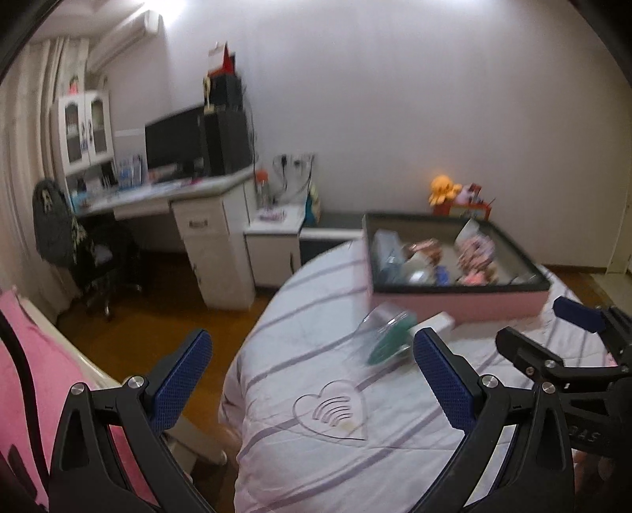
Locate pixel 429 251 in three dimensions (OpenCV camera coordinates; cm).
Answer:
(17.1, -1.2, 32.0)

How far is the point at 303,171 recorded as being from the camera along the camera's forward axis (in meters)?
1.367

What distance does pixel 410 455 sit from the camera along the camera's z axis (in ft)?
0.432

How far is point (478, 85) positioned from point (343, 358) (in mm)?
1640

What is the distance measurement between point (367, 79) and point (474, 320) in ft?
4.401

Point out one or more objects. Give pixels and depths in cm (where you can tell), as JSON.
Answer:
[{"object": "small white box", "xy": [439, 322], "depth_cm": 21.5}, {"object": "orange plush toy", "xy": [442, 189], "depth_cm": 114.0}, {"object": "chair", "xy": [87, 253]}, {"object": "green insert", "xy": [384, 339], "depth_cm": 20.5}, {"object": "nightstand", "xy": [273, 232], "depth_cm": 119.7}, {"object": "monitor", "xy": [173, 142], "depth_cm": 122.6}]

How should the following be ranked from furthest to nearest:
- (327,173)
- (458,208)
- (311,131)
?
(327,173), (311,131), (458,208)

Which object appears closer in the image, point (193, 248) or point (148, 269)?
point (193, 248)

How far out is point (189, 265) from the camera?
1755 millimetres

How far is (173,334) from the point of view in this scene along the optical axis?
1144 millimetres

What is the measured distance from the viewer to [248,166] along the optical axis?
130.7cm

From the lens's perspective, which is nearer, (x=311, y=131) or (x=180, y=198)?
(x=180, y=198)

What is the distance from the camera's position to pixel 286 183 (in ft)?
4.662

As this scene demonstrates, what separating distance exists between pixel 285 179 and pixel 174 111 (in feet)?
3.223

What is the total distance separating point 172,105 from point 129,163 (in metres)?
0.641

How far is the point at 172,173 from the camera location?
1410 mm

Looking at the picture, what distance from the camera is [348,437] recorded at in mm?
155

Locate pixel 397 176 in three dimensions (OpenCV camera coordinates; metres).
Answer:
(0.511, -0.485, 1.300)
